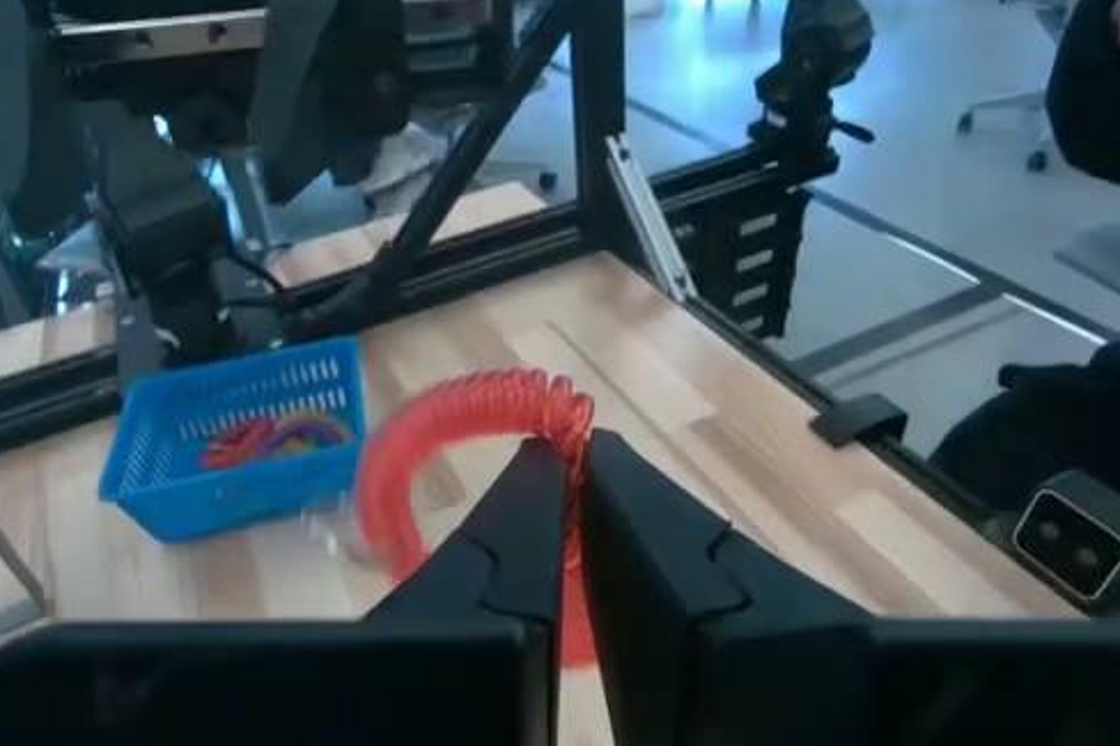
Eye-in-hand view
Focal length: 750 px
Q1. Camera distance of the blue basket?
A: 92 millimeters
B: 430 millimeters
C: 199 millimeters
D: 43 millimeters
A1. B

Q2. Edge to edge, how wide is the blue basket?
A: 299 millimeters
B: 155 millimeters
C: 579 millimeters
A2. B

